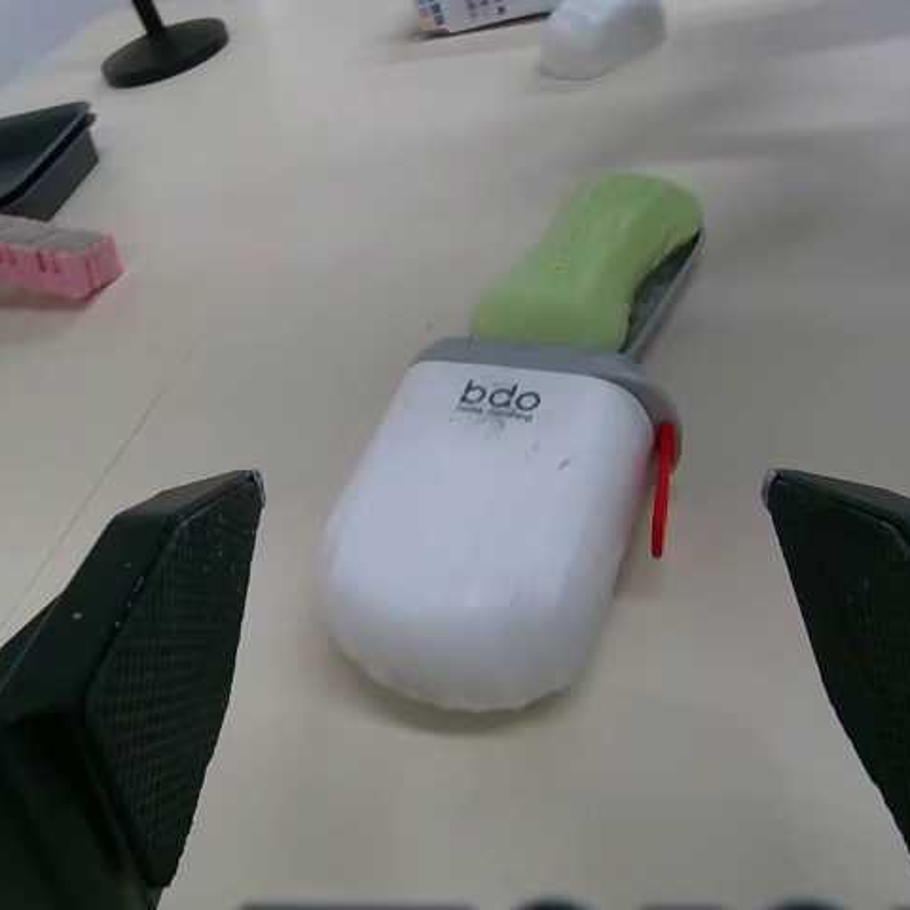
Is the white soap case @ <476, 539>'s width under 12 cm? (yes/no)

Yes.

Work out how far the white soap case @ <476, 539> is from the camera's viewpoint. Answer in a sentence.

The distance from the camera to the white soap case @ <476, 539> is 15.4 cm.

